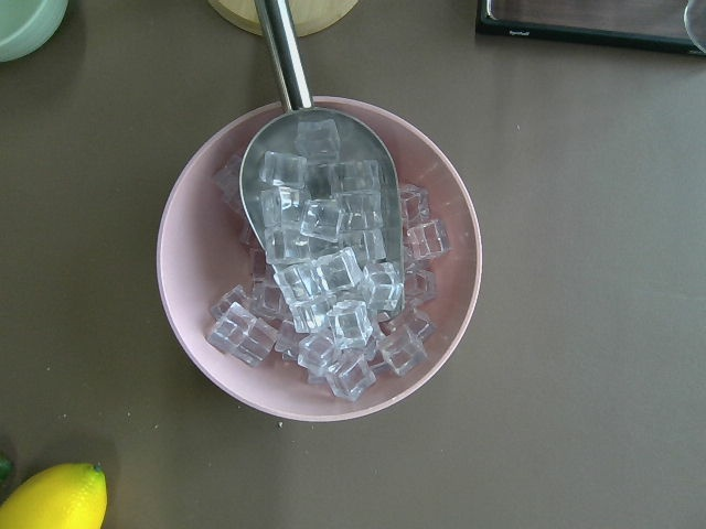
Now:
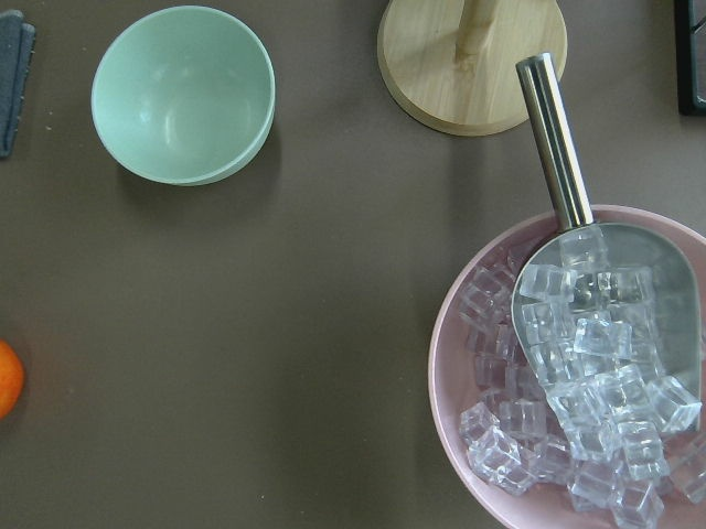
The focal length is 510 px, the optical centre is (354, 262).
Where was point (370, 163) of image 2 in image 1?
[173, 57]
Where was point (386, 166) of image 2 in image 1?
[189, 61]
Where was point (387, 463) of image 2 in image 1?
[169, 343]
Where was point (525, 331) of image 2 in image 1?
[262, 214]
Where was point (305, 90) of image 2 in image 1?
out of view
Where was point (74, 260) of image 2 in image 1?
out of view
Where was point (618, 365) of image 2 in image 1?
[340, 249]
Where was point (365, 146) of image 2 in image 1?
[170, 38]
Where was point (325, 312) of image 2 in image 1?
[120, 200]
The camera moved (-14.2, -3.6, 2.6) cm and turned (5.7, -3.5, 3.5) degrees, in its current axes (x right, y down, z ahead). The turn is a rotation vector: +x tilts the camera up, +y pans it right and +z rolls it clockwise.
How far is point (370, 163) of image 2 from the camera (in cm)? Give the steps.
Match in image 1: (173, 57)
Lens distortion: small
With the camera's turn undone = (173, 57) rotated by (-5.7, 3.5, -3.5) degrees = (203, 127)
Parallax in x = 203 − 370 = -167 px
Pixels from centre = 203 − 354 = -151 px
Depth = (focal length × move right − pixels from centre × move ahead) / parallax = (510 × (-14.2) − (-151) × 2.6) / (-167) = (-7242 − (-392.6)) / (-167) = -6849.4 / (-167) = 41.0 cm
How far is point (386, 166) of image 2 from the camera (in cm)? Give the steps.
Match in image 1: (189, 61)
Lens distortion: small
With the camera's turn undone = (189, 61) rotated by (-5.7, 3.5, -3.5) degrees = (218, 129)
Parallax in x = 218 − 386 = -168 px
Pixels from centre = 218 − 354 = -136 px
Depth = (focal length × move right − pixels from centre × move ahead) / parallax = (510 × (-14.2) − (-136) × 2.6) / (-168) = (-7242 − (-353.6)) / (-168) = -6888.4 / (-168) = 41.0 cm
